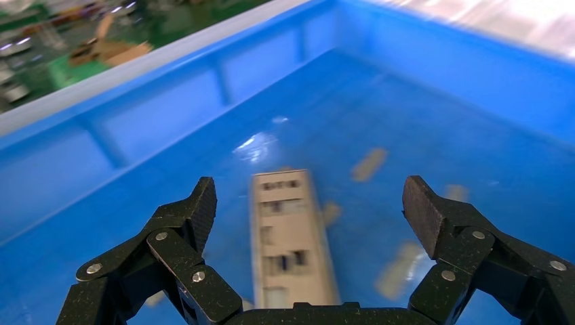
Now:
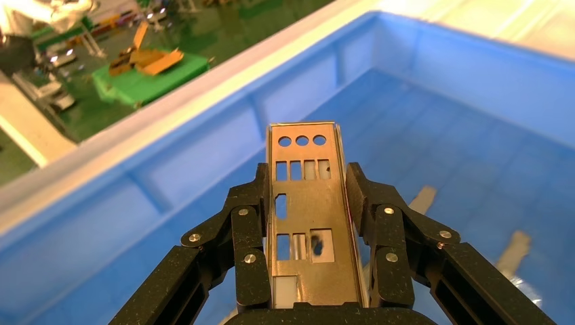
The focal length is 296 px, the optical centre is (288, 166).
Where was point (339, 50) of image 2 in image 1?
[298, 27]
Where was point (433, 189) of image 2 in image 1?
[380, 150]
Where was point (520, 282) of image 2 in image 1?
hidden
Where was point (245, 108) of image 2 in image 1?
[204, 70]
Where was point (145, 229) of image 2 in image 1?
[97, 185]
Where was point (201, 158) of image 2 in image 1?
[159, 116]
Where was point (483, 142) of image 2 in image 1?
[426, 113]
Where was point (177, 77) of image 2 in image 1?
hidden
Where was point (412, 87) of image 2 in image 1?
[366, 66]
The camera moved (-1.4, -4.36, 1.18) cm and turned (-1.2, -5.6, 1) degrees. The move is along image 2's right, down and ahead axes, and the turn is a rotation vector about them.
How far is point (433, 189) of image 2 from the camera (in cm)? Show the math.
In image 1: (380, 150)
Lens distortion: small
Without the rotation = (380, 150) rotated by (1.2, 5.6, -1) degrees = (413, 141)
Shift in y = 141 - 189 = -48 px
Pixels from centre = 141 - 166 = -25 px
Depth = (focal length * move down - pixels from centre * move ahead) / shift = (296 * (-4.36) - (-25) * 1.18) / (-48) = (-1290.56 - (-29.5)) / (-48) = -1261.06 / (-48) = 26.3 cm
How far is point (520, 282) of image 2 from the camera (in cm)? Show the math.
In image 1: hidden, so can't triangulate
Estimated depth ≈ 20.7 cm
